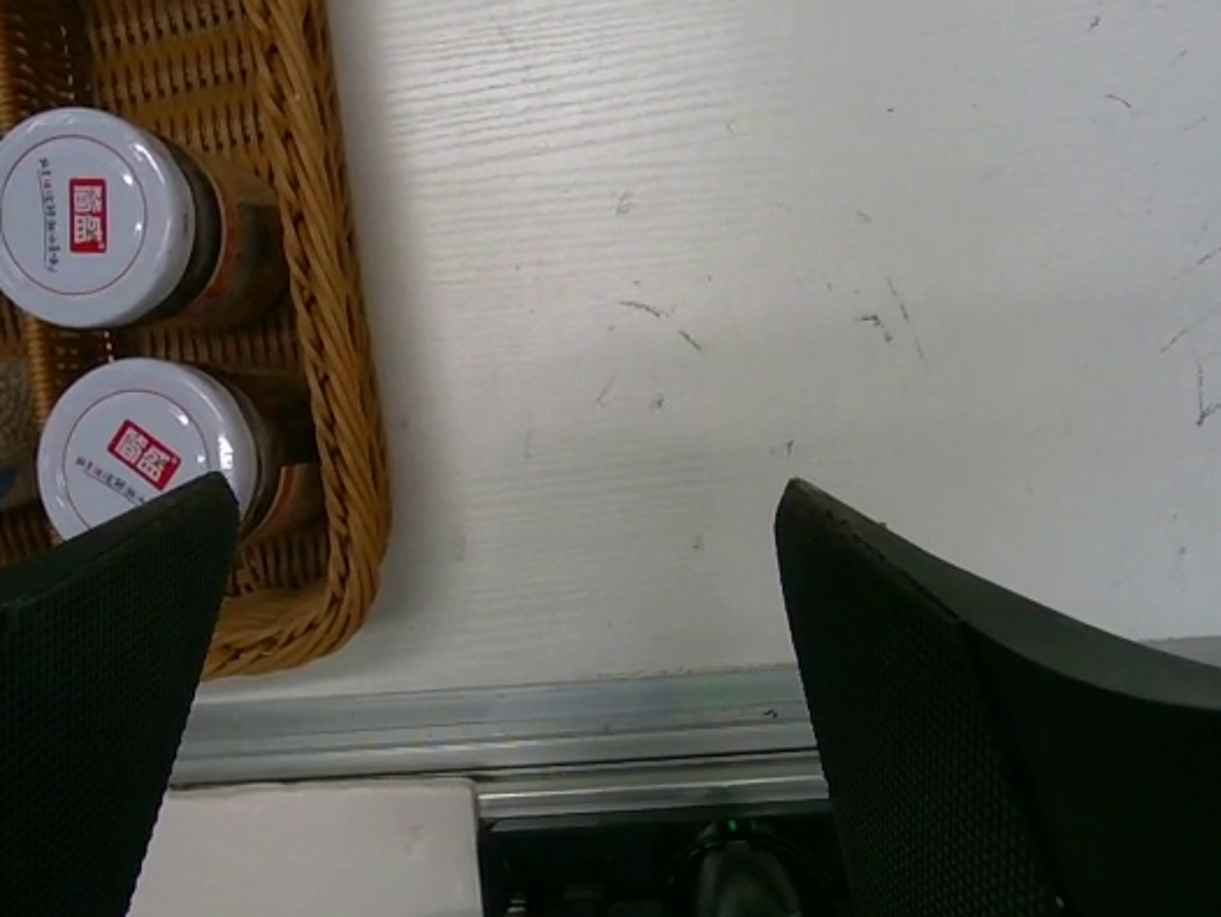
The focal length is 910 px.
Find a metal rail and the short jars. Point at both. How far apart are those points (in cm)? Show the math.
Metal rail: pixel (495, 723), depth ~ 35.8 cm
Short jars: pixel (89, 217), depth ~ 25.2 cm
Offset across the image ~ 20.9 cm
Depth offset = 35.8 - 25.2 = 10.6 cm
Distance = sqrt(offset across the image**2 + depth offset**2) = sqrt(20.9**2 + 10.6**2) = 23.4 cm
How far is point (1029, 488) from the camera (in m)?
0.335
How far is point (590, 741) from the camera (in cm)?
35.5
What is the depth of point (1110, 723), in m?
0.062
